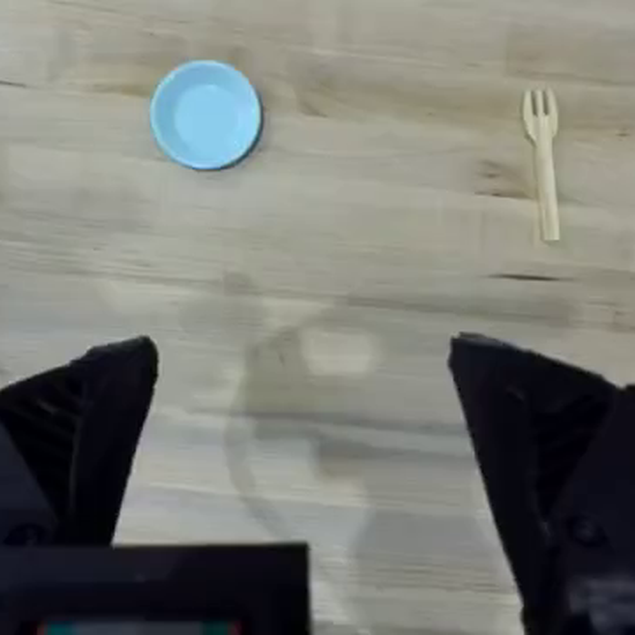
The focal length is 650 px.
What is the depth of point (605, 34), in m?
0.489
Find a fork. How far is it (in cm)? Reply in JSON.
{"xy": [540, 103], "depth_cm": 48.1}
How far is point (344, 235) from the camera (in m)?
0.476
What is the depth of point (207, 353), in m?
0.469
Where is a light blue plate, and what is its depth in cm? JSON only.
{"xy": [207, 113], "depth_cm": 47.1}
